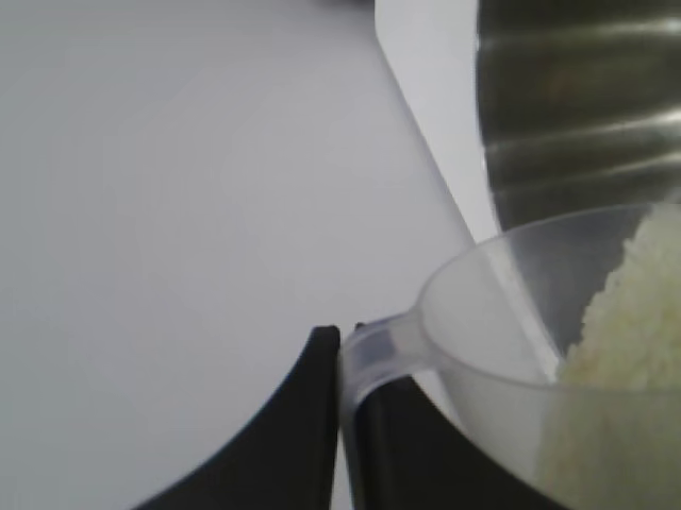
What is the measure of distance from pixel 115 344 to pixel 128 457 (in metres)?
0.086

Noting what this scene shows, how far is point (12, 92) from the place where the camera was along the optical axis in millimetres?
527

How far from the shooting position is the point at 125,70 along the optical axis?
22.38 inches

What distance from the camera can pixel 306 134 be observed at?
570 millimetres

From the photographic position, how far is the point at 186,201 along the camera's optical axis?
0.506 m

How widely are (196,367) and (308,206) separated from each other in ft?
0.584

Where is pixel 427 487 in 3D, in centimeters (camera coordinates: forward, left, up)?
(6.4, -0.9, -2.8)

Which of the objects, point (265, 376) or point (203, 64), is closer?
point (265, 376)

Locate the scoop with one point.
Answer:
[500,352]

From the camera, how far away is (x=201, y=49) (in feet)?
1.981

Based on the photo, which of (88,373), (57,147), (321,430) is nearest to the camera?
(321,430)

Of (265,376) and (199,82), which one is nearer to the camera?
(265,376)

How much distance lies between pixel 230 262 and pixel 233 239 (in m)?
0.024

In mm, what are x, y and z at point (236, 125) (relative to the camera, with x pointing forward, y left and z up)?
(560, 112, 117)

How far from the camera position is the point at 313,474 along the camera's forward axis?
0.067 m

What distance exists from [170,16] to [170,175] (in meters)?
0.220

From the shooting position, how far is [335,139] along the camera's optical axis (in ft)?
1.876

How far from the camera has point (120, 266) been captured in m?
0.463
